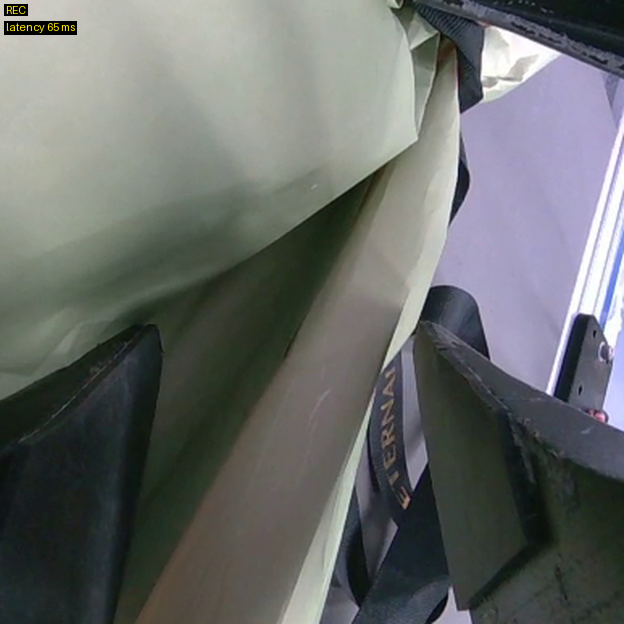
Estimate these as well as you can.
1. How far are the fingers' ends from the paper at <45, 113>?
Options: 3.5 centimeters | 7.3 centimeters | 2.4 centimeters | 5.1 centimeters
7.3 centimeters
